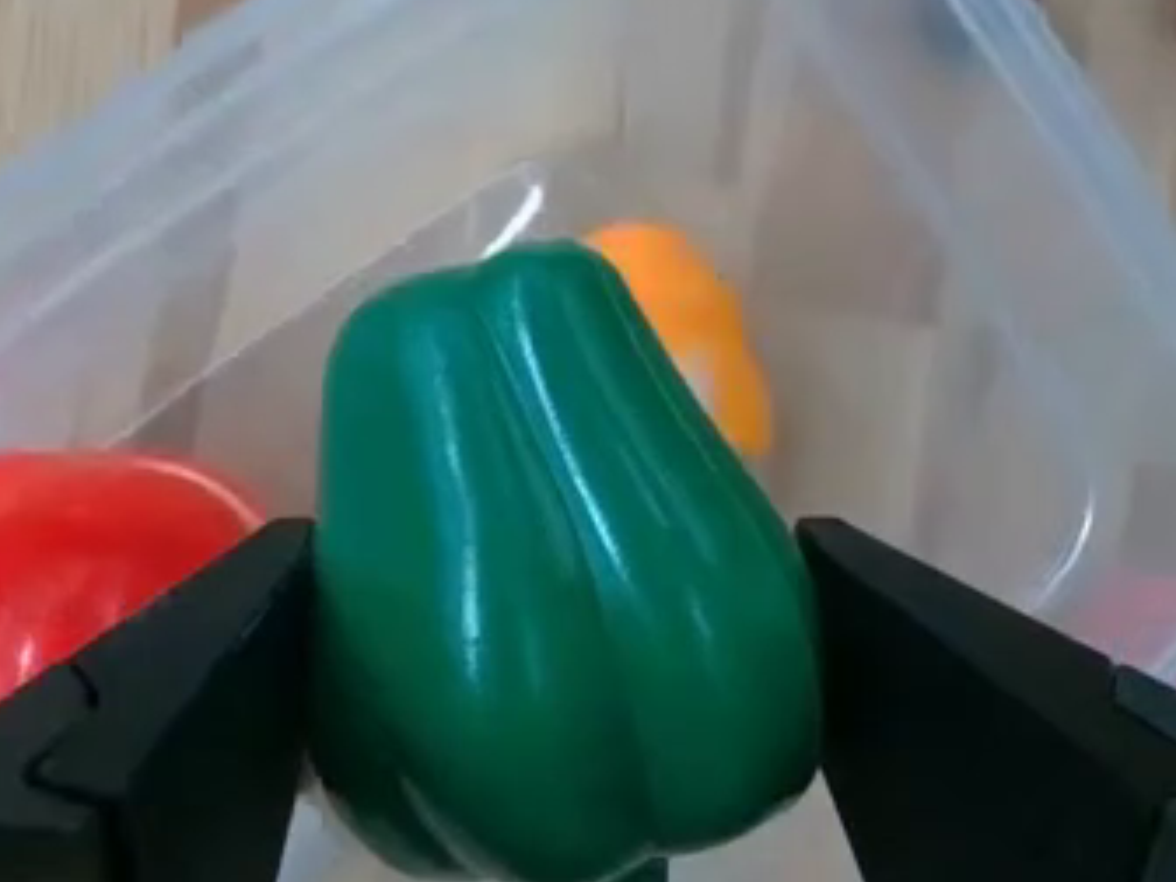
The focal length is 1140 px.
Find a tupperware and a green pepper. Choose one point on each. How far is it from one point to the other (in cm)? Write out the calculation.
Tupperware: at (691, 26), depth ≈ 20.9 cm
Green pepper: at (568, 645), depth ≈ 8.4 cm
Difference in the image plane ≈ 9.2 cm
Depth difference = 20.9 - 8.4 = 12.5 cm
Distance = √(difference in the image plane² + depth difference²) = √(9.2² + 12.5²) = 15.5 cm
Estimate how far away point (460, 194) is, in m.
0.203
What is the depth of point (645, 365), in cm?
9.5
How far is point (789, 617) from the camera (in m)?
0.087
